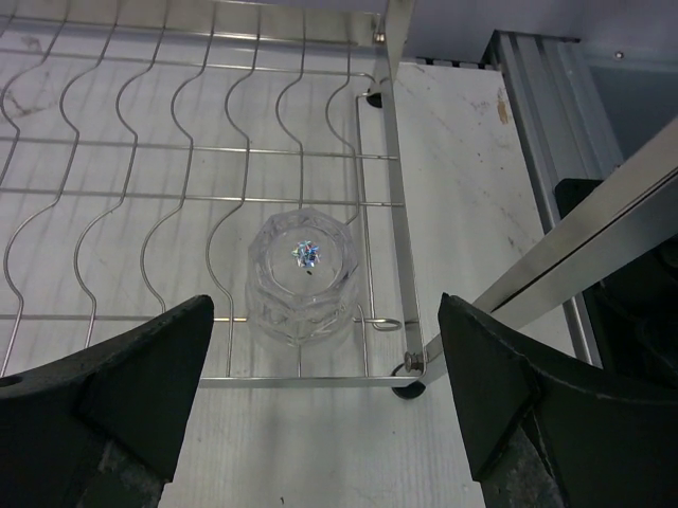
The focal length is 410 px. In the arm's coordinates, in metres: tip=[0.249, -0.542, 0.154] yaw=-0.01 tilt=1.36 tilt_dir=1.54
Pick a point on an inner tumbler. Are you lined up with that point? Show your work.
Inner tumbler: at (302, 279)
Going straight down, the gripper lands at: (316, 378)
Offset right in the picture ≈ -0.008 m
Offset up in the picture ≈ 0.027 m
Picture right, in the arm's axes = (cos(yaw), sin(yaw)) = (cos(-0.01), sin(-0.01)) = (1.000, -0.010)
Picture up, in the arm's axes = (-sin(yaw), cos(yaw)) = (0.010, 1.000)
Move = offset right × picture right + offset up × picture up = -0.008 × (1.000, -0.010) + 0.027 × (0.010, 1.000) = (-0.008, 0.027) m
Goal = tip + move = (0.249, -0.542) + (-0.008, 0.027) = (0.241, -0.515) m
Length of the move = √((-0.008)² + 0.027²) = 0.028 m
Lined up (within 0.02 m)? 0.028 ≥ 0.02, so no
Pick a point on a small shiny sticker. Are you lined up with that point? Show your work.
Small shiny sticker: at (307, 253)
Going straight down, the gripper lands at: (316, 378)
Offset right in the picture ≈ -0.007 m
Offset up in the picture ≈ 0.038 m
Picture right, in the arm's axes = (cos(yaw), sin(yaw)) = (cos(-0.01), sin(-0.01)) = (1.000, -0.010)
Picture up, in the arm's axes = (-sin(yaw), cos(yaw)) = (0.010, 1.000)
Move = offset right × picture right + offset up × picture up = -0.007 × (1.000, -0.010) + 0.038 × (0.010, 1.000) = (-0.007, 0.038) m
Goal = tip + move = (0.249, -0.542) + (-0.007, 0.038) = (0.242, -0.504) m
Length of the move = √((-0.007)² + 0.038²) = 0.039 m
Lined up (within 0.02 m)? 0.039 ≥ 0.02, so no
